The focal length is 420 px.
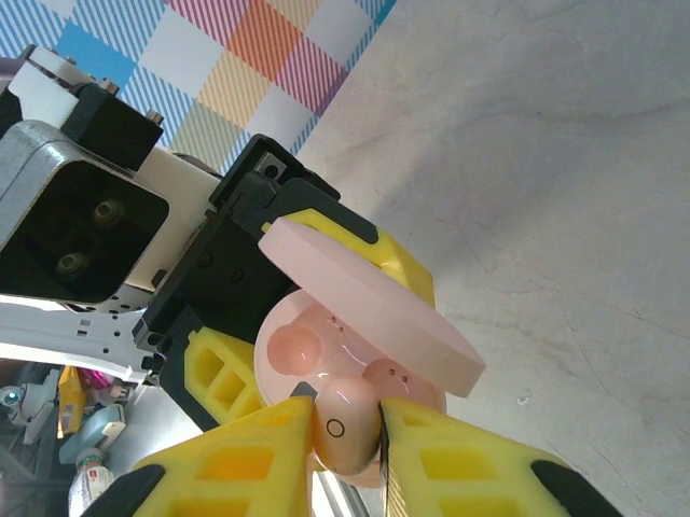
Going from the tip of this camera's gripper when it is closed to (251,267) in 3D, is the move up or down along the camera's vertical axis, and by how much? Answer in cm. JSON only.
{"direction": "up", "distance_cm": 3.2}

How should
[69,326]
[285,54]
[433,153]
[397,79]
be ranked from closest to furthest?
[69,326] < [433,153] < [397,79] < [285,54]

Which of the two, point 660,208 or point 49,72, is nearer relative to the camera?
point 49,72

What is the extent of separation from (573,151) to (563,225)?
6.4 cm

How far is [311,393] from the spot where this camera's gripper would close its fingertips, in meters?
0.022

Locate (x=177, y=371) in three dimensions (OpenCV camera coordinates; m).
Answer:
(-0.054, 0.037, 0.139)

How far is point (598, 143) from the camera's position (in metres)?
0.321

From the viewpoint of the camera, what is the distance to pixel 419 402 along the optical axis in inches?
4.27

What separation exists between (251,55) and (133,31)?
16.2 centimetres

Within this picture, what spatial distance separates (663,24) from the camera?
0.318 m

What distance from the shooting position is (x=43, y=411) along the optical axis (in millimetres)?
1179

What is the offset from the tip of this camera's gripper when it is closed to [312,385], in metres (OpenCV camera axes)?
(-0.009, -0.001, 0.021)

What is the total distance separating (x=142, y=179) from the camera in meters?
0.135

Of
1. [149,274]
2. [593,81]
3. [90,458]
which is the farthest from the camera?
[90,458]

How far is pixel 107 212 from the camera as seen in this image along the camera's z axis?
0.115 metres

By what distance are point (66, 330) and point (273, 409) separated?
394mm

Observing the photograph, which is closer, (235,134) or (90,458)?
(235,134)

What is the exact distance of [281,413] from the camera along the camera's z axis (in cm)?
8.2

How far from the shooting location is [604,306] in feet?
0.915

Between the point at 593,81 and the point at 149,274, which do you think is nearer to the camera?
the point at 149,274

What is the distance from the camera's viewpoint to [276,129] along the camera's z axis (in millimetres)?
712

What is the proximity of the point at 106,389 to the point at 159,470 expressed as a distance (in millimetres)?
895

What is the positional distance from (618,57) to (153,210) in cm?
37.7

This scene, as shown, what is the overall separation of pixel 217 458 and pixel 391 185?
0.437 meters

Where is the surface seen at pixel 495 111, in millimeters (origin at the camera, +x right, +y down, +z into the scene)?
(151, -144, 409)

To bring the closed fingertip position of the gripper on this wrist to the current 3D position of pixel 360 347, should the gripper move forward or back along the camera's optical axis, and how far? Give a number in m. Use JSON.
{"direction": "forward", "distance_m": 0.020}

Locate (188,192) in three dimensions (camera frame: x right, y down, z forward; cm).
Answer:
(-5.5, -2.5, 15.4)
